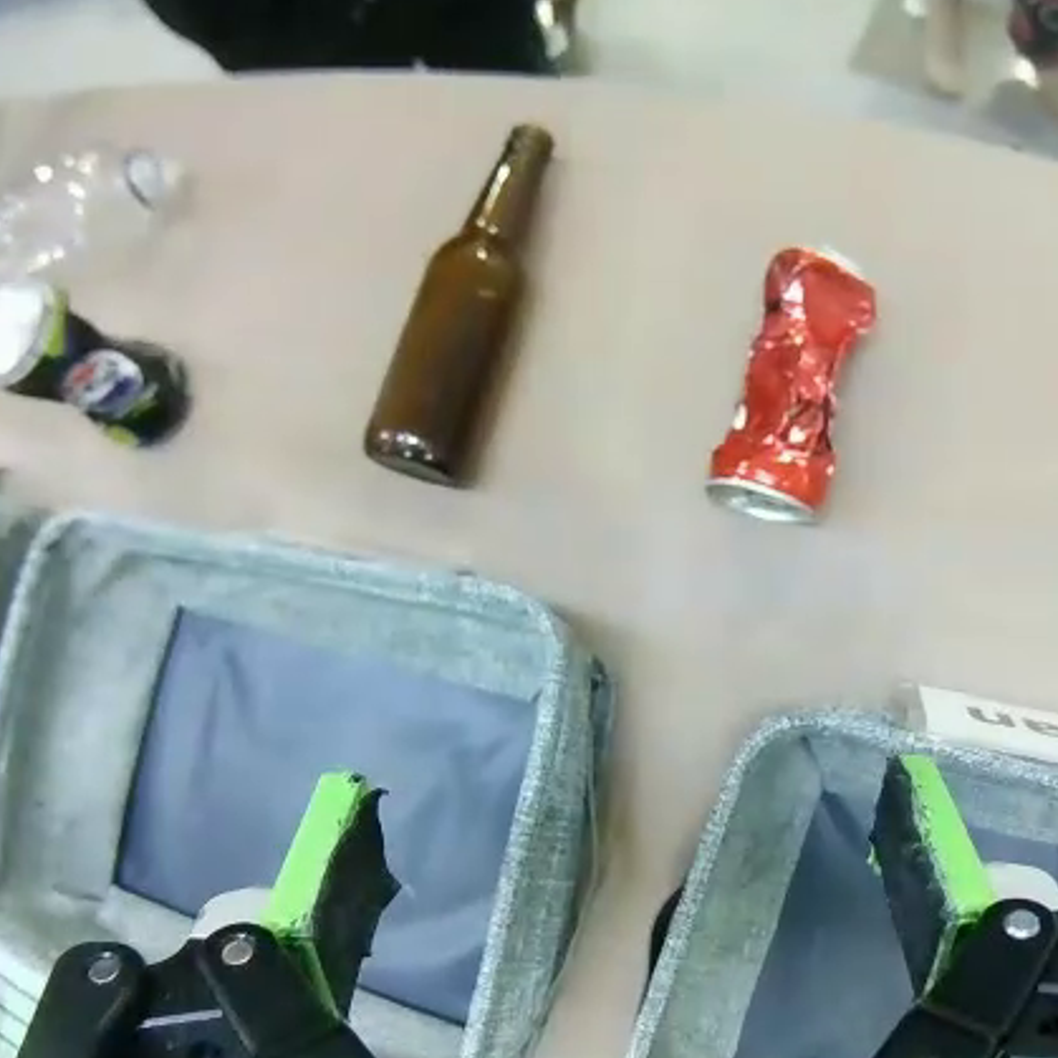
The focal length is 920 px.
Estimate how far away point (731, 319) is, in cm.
44.6
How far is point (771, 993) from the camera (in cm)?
37.2
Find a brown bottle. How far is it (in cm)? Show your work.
Pixel: (458, 326)
Endpoints: (419, 286), (518, 314)
Size in pixels = sqrt((518 - 419)**2 + (314 - 286)**2) = 103 px
Real size ~ 5.2 cm
Distance from the camera = focal length * real size / size in pixels = 920 * 5.2 / 103 = 46.4 cm
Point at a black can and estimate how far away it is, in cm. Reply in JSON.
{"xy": [82, 362], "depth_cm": 42.0}
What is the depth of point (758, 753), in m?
0.325
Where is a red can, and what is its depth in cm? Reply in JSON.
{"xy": [794, 385], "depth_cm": 39.3}
